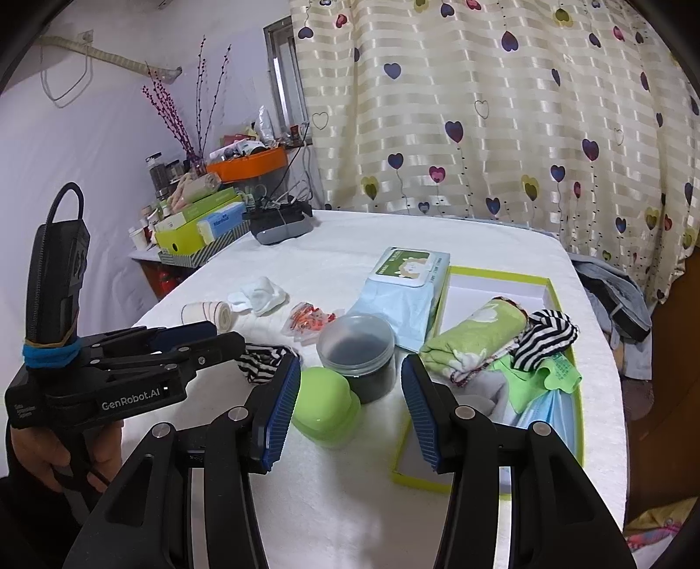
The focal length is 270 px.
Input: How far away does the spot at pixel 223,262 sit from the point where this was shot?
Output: Approx. 563 mm
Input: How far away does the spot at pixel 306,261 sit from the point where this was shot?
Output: Approx. 494 mm
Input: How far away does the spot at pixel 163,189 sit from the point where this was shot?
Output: Approx. 920 mm
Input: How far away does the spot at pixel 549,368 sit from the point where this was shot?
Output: Approx. 177 mm
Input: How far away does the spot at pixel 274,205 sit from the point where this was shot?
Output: Approx. 596 mm
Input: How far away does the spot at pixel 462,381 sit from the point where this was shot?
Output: Approx. 191 mm
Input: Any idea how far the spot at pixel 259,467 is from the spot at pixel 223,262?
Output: Approx. 577 mm
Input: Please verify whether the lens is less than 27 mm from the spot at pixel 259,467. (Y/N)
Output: N
